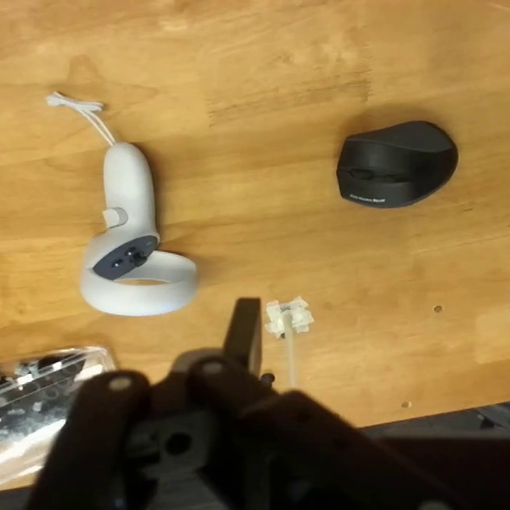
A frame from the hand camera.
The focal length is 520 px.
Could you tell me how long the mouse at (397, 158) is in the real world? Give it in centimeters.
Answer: 10.1 centimeters
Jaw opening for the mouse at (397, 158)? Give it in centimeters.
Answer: 6.6 centimeters
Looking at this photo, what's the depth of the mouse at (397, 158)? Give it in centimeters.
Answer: 41.5 centimeters
